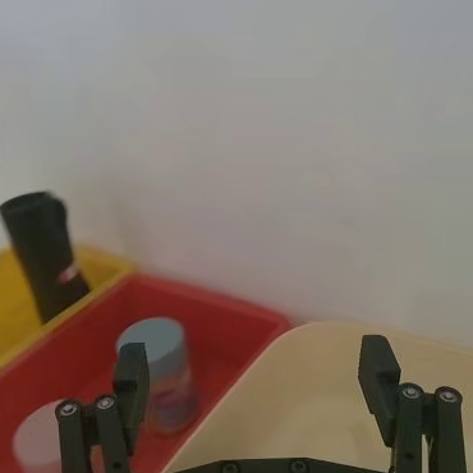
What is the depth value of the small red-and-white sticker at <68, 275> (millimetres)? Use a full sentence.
The small red-and-white sticker at <68, 275> sits 448 mm from the camera.
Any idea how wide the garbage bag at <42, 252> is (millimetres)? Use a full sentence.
The garbage bag at <42, 252> is approximately 46 mm in width.
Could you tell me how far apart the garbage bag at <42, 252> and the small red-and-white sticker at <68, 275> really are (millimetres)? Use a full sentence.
As the crow flies, the garbage bag at <42, 252> to the small red-and-white sticker at <68, 275> is 34 mm.
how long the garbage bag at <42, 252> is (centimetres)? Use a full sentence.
Measured end to end, the garbage bag at <42, 252> is approximately 10.6 cm.
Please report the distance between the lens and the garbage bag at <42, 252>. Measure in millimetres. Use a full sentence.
Relative to the camera, the garbage bag at <42, 252> sits at a depth of 425 mm.
